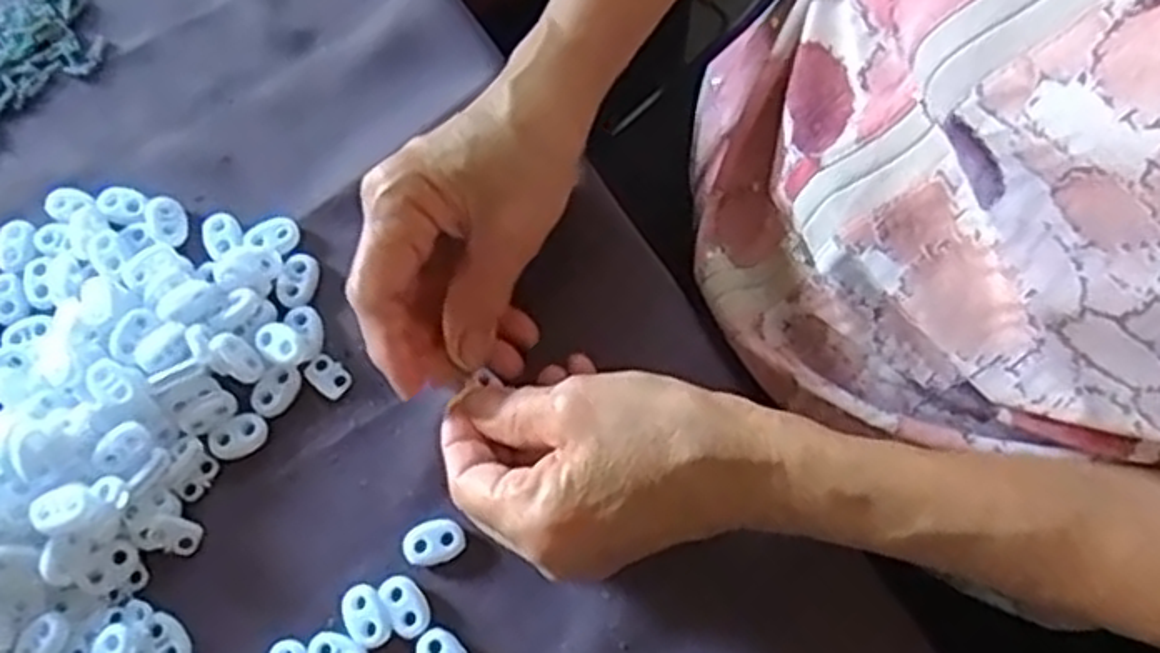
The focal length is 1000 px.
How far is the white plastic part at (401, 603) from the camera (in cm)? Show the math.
Edges: (393, 576), (418, 637)
Real span ≈ 2.4 cm
Apparent span = √((418 − 393)² + (637 − 576)²) = 66 px
Distance = focal length × real span ÷ apparent span = 1000 × 2.4 ÷ 66 = 36.4 cm
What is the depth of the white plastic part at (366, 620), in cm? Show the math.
Edges: (350, 588), (379, 647)
Real span ≈ 2.4 cm
Apparent span = √((379 − 350)² + (647 − 588)²) = 66 px
Distance = focal length × real span ÷ apparent span = 1000 × 2.4 ÷ 66 = 36.4 cm
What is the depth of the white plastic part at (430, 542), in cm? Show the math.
Edges: (402, 542), (466, 542)
Real span ≈ 2.4 cm
Apparent span = 466 − 402 = 64 px
Distance = focal length × real span ÷ apparent span = 1000 × 2.4 ÷ 64 = 37.5 cm
